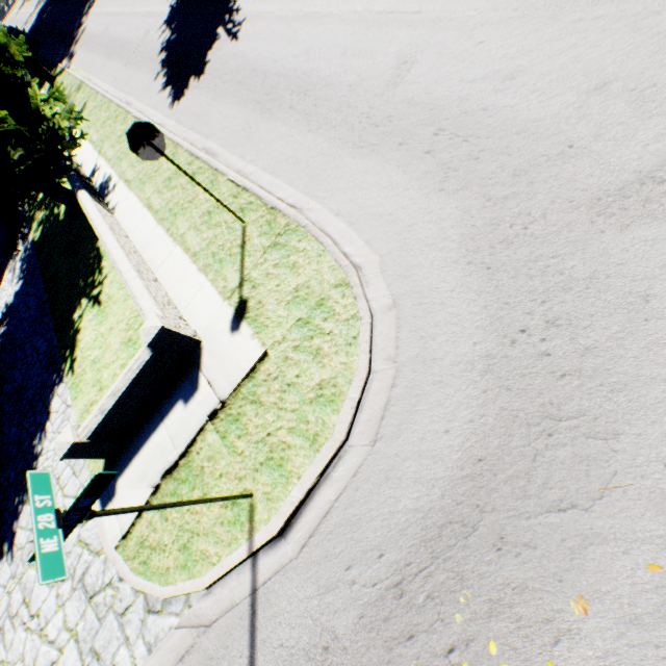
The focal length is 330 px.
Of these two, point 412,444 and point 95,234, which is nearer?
point 412,444

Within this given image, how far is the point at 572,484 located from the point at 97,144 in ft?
57.8

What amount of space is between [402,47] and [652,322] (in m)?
6.30

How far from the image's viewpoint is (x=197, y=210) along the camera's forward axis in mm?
7746

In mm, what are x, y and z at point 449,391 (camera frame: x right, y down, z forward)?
(1341, 679, 3848)

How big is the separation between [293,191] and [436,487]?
5.55m

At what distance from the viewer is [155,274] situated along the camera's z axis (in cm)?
776

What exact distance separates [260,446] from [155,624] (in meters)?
2.96

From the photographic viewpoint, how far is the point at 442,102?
17.4 ft

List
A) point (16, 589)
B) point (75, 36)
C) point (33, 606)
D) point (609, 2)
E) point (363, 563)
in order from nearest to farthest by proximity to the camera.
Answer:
point (363, 563)
point (609, 2)
point (33, 606)
point (16, 589)
point (75, 36)

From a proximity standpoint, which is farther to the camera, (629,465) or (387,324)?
(387,324)

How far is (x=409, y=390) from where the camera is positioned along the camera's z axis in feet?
13.4

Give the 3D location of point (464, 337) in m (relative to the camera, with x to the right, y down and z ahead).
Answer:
(1.56, 0.06, 3.96)

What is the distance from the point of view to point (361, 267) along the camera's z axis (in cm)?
502

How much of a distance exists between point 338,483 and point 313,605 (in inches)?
52.8

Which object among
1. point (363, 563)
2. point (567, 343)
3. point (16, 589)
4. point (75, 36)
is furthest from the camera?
point (75, 36)

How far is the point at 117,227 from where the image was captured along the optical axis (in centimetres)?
901

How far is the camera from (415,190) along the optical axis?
499 cm

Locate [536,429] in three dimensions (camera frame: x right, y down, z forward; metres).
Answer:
(2.03, 0.96, 3.33)

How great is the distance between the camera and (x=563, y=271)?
3.67 meters

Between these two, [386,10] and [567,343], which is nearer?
[567,343]

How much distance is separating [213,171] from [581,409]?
27.7ft

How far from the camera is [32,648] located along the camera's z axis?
5.79 metres
